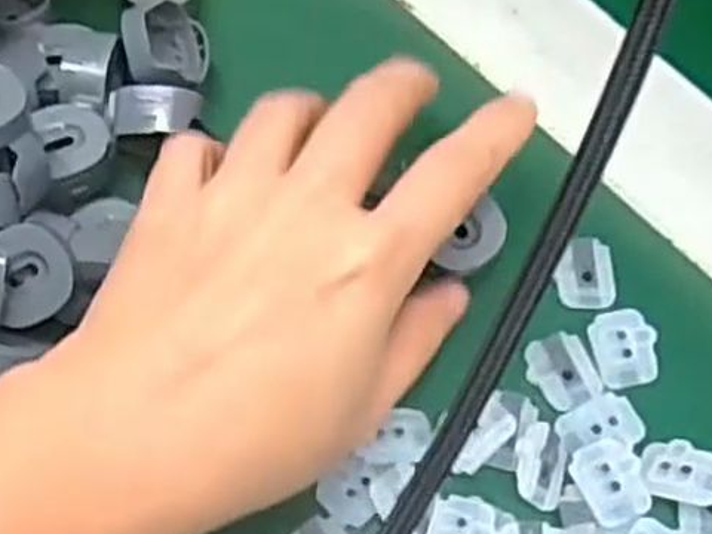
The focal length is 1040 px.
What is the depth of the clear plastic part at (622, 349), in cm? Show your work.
Opposite edges: (622, 308), (622, 389)
Physical size ~ 2.3 cm
Size in the image = 389 - 308 = 81 px
Depth = focal length * physical size / size in the image = 1040 * 2.3 / 81 = 29.5 cm
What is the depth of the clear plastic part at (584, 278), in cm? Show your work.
Opposite edges: (584, 236), (584, 310)
Physical size ~ 2.1 cm
Size in the image = 310 - 236 = 74 px
Depth = focal length * physical size / size in the image = 1040 * 2.1 / 74 = 29.5 cm
